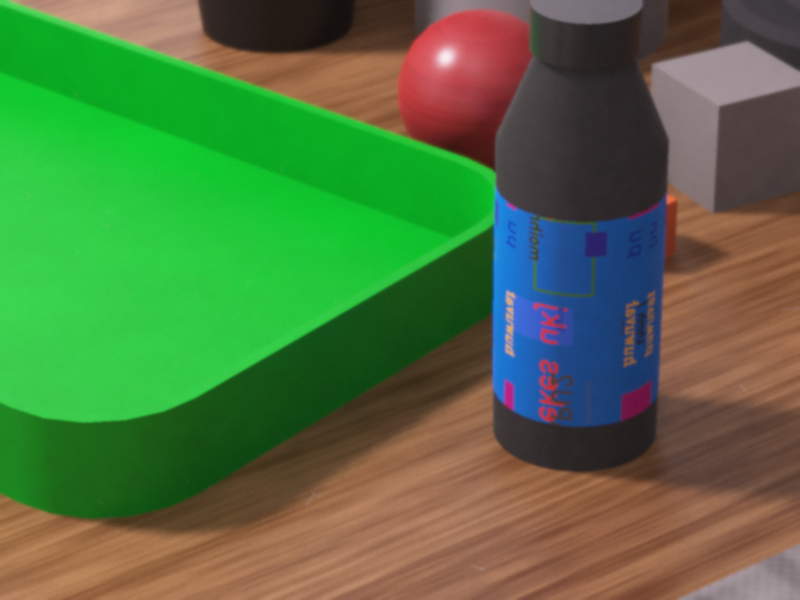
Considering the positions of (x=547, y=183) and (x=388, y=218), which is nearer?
(x=547, y=183)

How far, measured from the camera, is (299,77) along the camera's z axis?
1003 millimetres

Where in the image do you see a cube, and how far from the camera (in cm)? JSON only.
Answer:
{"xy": [730, 125], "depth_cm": 88.9}

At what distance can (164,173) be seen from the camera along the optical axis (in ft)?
3.03

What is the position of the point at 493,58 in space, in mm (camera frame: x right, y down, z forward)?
(31, -80, 893)

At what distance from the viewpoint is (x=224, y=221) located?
2.928 feet

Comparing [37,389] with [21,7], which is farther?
[21,7]

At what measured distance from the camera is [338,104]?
98.1 centimetres

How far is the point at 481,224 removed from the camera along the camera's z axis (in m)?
0.83

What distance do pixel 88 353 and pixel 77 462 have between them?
87 mm

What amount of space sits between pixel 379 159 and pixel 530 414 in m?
0.16

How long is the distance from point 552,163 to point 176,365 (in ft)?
0.50

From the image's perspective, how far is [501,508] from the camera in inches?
29.31

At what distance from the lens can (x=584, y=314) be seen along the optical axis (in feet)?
2.42

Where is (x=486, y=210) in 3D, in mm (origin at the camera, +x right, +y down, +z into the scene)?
(28, -29, 860)

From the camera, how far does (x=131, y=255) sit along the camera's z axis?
0.87m

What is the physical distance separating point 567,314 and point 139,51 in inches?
10.51

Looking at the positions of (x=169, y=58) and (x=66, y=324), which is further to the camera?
(x=169, y=58)
